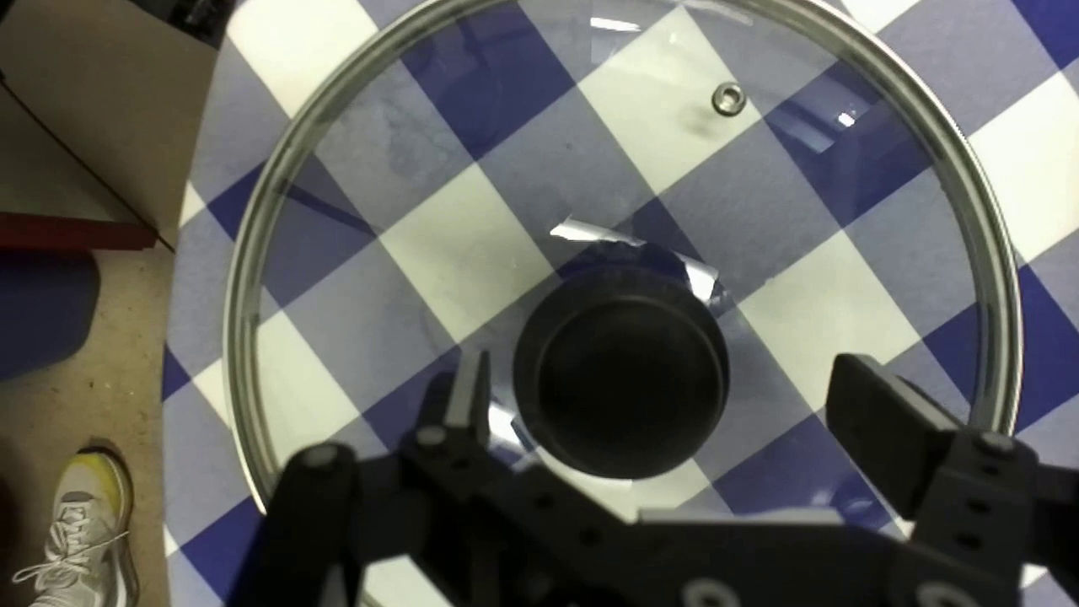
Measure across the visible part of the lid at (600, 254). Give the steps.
Real size: about 24.3 cm
Edge pixels: (237, 241), (1014, 270)
Size in pixels = sqrt((1014 - 237)^2 + (270 - 241)^2) = 778 px
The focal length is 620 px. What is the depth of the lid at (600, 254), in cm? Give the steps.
Distance from the camera = focal length * real size / size in pixels = 620 * 24.3 / 778 = 19.4 cm
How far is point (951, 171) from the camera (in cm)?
19.2
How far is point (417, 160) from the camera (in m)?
0.200
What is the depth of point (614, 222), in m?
0.199
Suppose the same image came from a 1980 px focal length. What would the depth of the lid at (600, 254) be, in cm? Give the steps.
Distance from the camera = focal length * real size / size in pixels = 1980 * 24.3 / 778 = 61.8 cm
